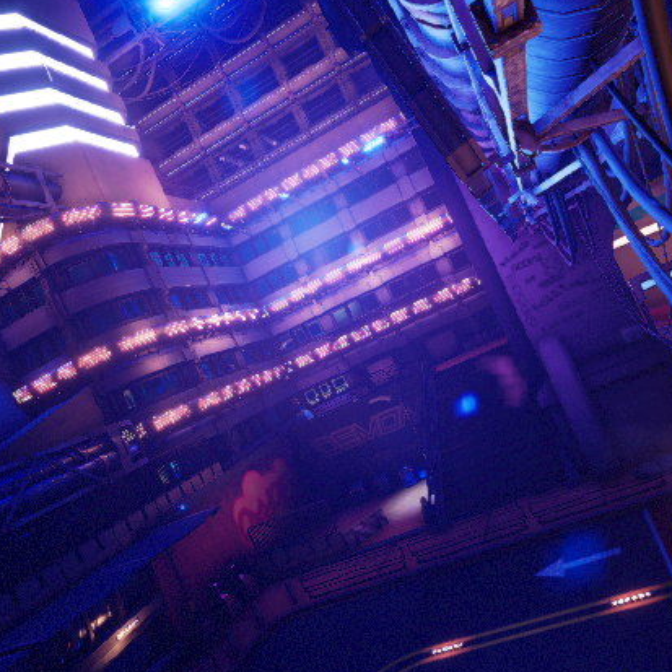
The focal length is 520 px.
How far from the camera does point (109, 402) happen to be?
3132 centimetres

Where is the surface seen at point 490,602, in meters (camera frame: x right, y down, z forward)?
(5.15, 8.74, 16.92)

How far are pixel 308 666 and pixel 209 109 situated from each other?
46.6m

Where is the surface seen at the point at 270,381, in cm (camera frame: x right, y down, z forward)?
(-442, 321, 3860)

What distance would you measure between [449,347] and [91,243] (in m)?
23.5

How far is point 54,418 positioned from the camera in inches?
1114

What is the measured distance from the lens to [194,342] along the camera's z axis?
33.9 m

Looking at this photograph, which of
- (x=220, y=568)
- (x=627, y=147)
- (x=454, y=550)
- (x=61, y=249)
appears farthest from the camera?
(x=61, y=249)

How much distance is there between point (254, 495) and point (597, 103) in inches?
1154

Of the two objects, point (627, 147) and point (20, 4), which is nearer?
point (627, 147)

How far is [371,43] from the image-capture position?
19.5ft

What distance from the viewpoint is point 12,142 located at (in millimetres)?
32730

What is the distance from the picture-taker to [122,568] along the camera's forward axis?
19.5 m

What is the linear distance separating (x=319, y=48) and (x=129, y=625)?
43.9 m

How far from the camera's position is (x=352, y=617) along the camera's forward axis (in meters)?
20.7

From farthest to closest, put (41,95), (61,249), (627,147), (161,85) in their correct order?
1. (161,85)
2. (41,95)
3. (61,249)
4. (627,147)

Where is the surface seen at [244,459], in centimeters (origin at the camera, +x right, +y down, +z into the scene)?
(-519, 731, 3239)

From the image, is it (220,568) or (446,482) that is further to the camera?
(220,568)

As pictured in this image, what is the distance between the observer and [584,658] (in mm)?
12639

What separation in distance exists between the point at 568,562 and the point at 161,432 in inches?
885

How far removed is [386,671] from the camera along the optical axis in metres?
16.4

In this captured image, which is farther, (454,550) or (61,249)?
(61,249)

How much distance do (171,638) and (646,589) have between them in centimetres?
2000
